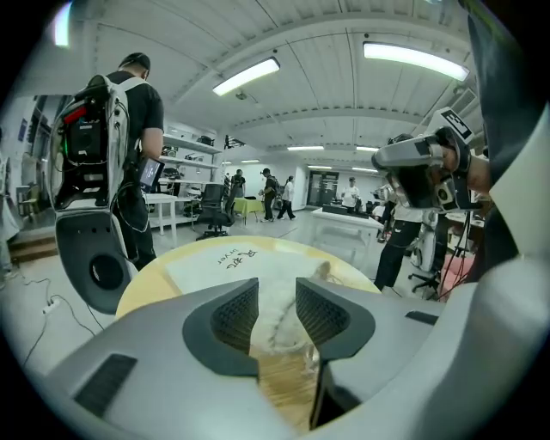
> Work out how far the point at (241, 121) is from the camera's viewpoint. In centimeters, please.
about 330.3 centimeters
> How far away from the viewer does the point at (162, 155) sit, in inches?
about 75.6 inches
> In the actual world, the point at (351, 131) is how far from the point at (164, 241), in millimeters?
about 5117 millimeters
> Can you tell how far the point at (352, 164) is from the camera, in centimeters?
about 496.5 centimeters
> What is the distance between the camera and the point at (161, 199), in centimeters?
about 136.8 centimeters
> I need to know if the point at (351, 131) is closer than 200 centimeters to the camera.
no
